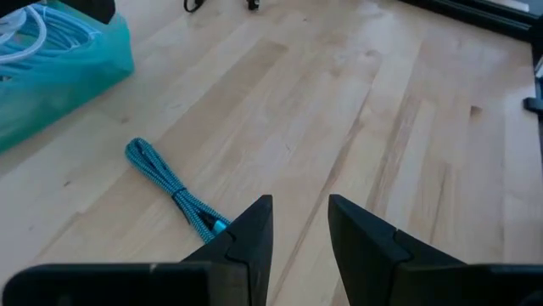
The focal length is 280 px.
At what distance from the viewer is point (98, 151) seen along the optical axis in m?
0.295

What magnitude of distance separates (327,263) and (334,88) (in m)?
0.241

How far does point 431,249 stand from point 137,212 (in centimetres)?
26.0

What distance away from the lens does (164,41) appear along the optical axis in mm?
415

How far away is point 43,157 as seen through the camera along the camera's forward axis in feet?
0.932

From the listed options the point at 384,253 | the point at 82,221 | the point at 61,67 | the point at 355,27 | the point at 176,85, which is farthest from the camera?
the point at 355,27

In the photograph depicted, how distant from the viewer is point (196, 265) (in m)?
0.036

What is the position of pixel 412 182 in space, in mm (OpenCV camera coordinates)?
(158, 30, 311)

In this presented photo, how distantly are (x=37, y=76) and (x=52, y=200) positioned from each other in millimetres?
126

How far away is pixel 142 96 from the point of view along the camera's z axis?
346 millimetres

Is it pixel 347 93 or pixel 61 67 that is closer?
pixel 61 67

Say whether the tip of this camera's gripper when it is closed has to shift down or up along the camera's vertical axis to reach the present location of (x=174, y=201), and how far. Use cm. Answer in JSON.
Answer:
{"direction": "down", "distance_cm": 2.4}

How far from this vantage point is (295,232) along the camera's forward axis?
10.41 inches

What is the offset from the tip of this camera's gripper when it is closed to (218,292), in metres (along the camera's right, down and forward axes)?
(-0.018, 0.001, -0.070)

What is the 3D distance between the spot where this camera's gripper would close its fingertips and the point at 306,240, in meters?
0.165

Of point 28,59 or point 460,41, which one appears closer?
point 28,59

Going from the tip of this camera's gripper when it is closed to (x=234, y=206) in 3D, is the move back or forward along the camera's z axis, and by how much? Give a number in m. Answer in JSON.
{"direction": "forward", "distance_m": 0.164}

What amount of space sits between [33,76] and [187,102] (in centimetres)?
15.2

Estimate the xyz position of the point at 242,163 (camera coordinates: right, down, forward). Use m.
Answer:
(-0.035, 0.009, 0.304)

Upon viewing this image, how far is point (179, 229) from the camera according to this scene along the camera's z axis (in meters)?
0.255

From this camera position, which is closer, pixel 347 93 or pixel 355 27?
pixel 347 93

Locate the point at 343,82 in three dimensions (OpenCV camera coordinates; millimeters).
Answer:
(101, -106, 398)

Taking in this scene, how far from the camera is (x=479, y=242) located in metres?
0.276

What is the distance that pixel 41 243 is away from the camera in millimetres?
237

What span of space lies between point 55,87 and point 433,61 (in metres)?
0.533

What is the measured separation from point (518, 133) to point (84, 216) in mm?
535

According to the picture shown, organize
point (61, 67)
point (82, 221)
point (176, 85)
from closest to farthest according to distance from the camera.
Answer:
1. point (82, 221)
2. point (61, 67)
3. point (176, 85)
